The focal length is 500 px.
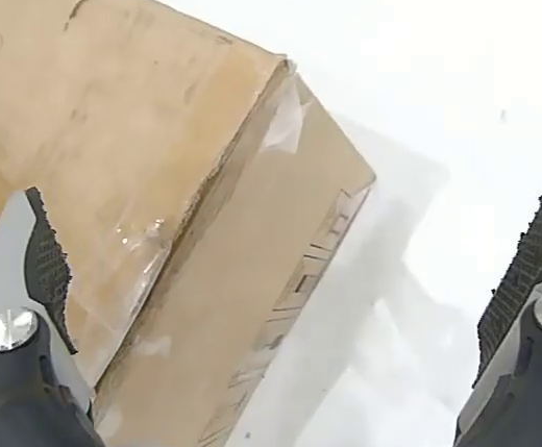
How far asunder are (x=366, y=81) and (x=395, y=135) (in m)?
0.042

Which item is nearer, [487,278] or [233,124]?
[233,124]

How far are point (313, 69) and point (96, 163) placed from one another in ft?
0.615

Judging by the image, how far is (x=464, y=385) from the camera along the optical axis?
270 millimetres

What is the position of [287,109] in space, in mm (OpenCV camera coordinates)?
(3, -40, 175)

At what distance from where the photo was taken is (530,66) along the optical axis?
27.4 centimetres

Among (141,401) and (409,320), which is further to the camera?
(409,320)

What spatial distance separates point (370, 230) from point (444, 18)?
0.470 ft

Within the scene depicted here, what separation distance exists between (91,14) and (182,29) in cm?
4.8

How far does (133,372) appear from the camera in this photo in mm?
192

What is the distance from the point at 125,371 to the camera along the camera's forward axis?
0.187 m

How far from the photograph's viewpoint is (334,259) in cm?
30.6

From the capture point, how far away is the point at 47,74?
203 mm

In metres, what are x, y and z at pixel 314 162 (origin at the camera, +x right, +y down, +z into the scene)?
(0.015, -0.026, 0.215)

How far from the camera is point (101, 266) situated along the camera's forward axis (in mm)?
179

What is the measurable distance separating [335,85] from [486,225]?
0.428 feet

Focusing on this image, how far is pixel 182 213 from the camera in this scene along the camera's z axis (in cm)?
16.6

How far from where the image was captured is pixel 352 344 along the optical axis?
297 millimetres

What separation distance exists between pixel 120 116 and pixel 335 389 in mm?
198

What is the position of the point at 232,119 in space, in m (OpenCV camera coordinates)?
(-0.015, -0.033, 0.163)

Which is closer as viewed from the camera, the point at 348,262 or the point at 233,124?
the point at 233,124
